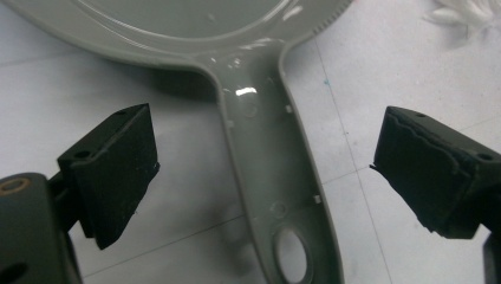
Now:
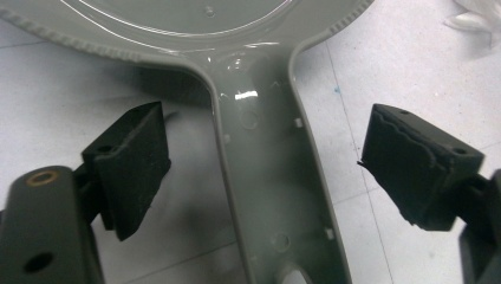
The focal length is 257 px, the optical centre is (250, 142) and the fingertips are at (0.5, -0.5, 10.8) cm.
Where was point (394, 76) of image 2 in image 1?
[377, 67]
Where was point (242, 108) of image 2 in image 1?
[242, 99]
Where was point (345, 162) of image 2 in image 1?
[335, 146]
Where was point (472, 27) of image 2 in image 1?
[448, 21]
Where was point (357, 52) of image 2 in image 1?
[343, 48]
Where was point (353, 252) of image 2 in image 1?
[345, 224]
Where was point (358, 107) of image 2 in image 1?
[346, 96]
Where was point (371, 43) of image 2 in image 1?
[356, 39]
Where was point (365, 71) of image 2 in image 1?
[351, 64]
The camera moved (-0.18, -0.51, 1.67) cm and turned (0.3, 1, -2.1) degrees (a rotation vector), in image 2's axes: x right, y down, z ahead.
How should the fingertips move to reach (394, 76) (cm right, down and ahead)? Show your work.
Match in image 1: (377, 67)
Lens distortion: small
Corrected for the turn = (377, 67) rotated by (-0.3, -1, 2.1) degrees = (374, 74)
Shift in x = 374 - 394 = -20 px
Pixels from centre = 374 - 250 = 124 px
Depth = (focal length · move right - pixels from centre · move ahead) / shift = (257 · (-0.18) - 124 · 1.67) / (-20) = (-46.26 - 207.08) / (-20) = -253.34 / (-20) = 12.7 cm
Right of the camera = (x - centre x) · depth / focal length = (394 - 250) · 12.7 / 257 = 7.1 cm
Down from the camera = (y - centre y) · depth / focal length = (76 - 142) · 12.7 / 257 = -3.3 cm
From the fingertips = (right, down, depth) - fingertips = (7.1, -3.3, 12.7) - (0.5, -0.5, 10.8) = (6.6, -2.8, 1.9) cm
If I closed now, would that point be between the fingertips? no
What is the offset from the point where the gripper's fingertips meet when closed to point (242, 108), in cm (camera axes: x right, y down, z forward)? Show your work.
Match in image 1: (242, 99)
Lens distortion: small
Corrected for the turn = (242, 99) rotated by (-0.3, -1, 2.1) degrees = (239, 100)
Shift in y = 100 - 108 = -8 px, too small to triangulate
Depth ≈ 8.6 cm
Right of the camera = (x - centre x) · depth / focal length = (242 - 250) · 8.6 / 257 = -0.3 cm
Down from the camera = (y - centre y) · depth / focal length = (108 - 142) · 8.6 / 257 = -1.1 cm
From the fingertips = (right, down, depth) - fingertips = (-0.3, -1.1, 8.6) - (0.5, -0.5, 10.8) = (-0.8, -0.6, -2.2) cm
If I closed now, would that point be between the fingertips? maybe
